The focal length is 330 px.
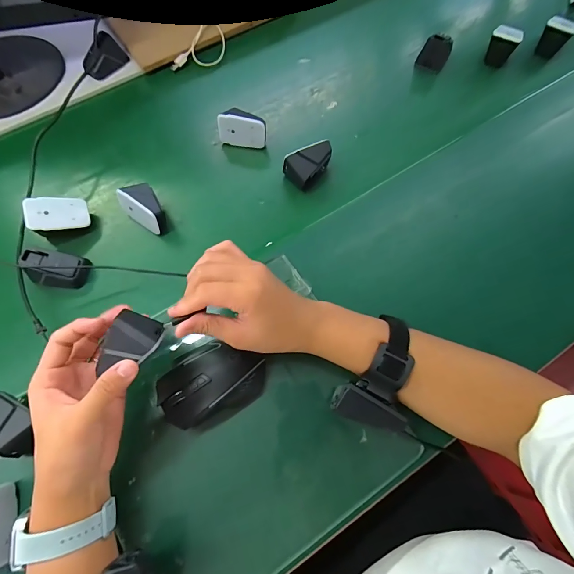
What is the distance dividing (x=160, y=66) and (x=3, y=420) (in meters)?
0.552

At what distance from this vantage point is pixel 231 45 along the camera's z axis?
22.41 inches

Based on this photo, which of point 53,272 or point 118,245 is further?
point 118,245

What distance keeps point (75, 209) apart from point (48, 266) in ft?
0.271

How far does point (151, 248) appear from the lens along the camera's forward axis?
17.66 inches

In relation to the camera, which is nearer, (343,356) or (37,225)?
(343,356)

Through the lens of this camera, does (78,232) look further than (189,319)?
Yes

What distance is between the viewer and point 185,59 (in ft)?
1.818

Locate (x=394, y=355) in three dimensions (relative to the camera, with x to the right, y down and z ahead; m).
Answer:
(0.100, 0.064, 0.312)

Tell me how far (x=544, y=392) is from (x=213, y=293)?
1.022 ft

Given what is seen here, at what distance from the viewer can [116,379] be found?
27.1 centimetres

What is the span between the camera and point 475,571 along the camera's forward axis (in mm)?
298

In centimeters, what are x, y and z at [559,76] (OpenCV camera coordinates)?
(46.2, -35.7, 56.5)

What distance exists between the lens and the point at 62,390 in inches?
11.16

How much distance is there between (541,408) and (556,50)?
599 mm

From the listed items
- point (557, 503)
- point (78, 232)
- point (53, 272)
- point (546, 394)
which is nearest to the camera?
point (557, 503)

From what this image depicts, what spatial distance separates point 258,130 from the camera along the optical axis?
475mm

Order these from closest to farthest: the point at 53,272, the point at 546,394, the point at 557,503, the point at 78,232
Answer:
the point at 557,503, the point at 546,394, the point at 53,272, the point at 78,232

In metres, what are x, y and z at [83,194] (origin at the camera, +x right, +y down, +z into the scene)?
(-0.294, -0.133, 0.481)

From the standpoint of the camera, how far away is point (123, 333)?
27.7cm

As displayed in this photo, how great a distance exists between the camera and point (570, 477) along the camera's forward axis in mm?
247

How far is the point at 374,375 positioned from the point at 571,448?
151 mm

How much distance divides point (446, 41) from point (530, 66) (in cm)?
16.2
